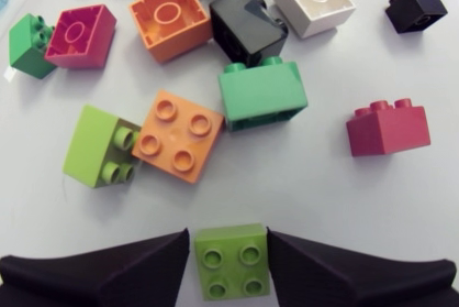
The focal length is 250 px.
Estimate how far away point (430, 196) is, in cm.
12.0
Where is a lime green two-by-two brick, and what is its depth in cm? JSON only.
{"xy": [232, 259], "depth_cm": 9.9}
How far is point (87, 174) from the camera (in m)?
0.092
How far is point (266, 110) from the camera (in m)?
0.090
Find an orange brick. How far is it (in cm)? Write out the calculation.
Pixel: (178, 136)
Endpoints: (161, 170), (193, 102)
Size in the image = sqrt((193 - 161)^2 + (170 - 102)^2) = 75 px
Actual size: about 3.2 cm
Depth = focal length * actual size / size in the image = 250 * 3.2 / 75 = 10.7 cm
